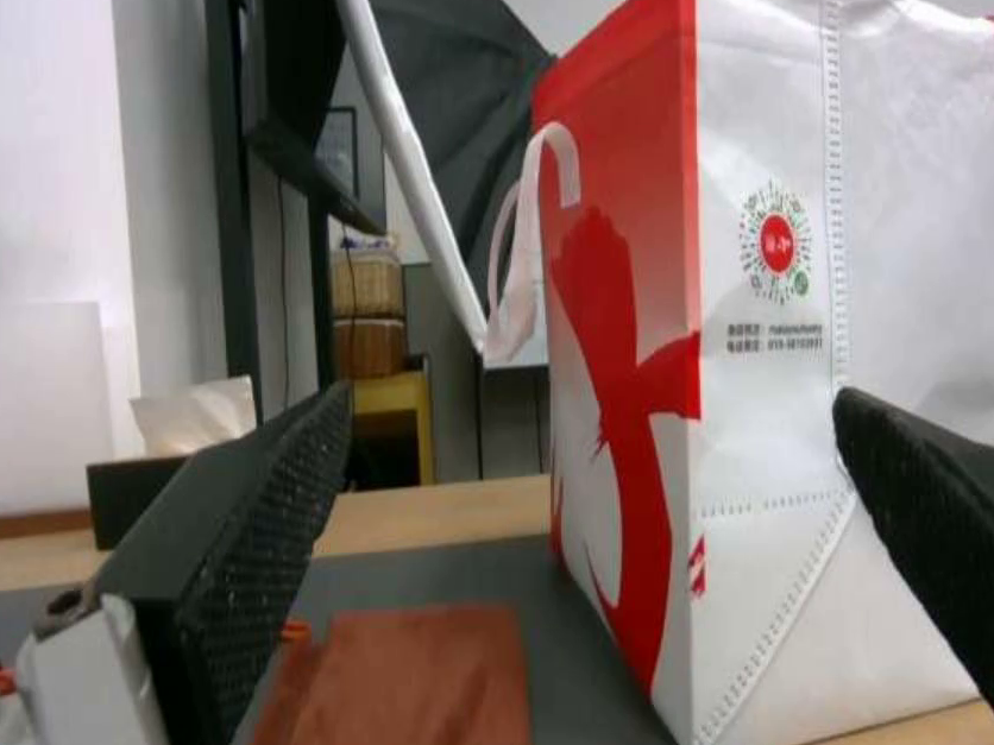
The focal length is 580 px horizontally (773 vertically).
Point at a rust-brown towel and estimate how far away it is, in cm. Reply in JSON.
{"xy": [407, 688], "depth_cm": 32.1}
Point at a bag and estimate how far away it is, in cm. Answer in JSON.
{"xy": [763, 189], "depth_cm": 27.4}
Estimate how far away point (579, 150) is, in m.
0.349
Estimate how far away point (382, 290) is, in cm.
239.8
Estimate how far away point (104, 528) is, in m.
0.682
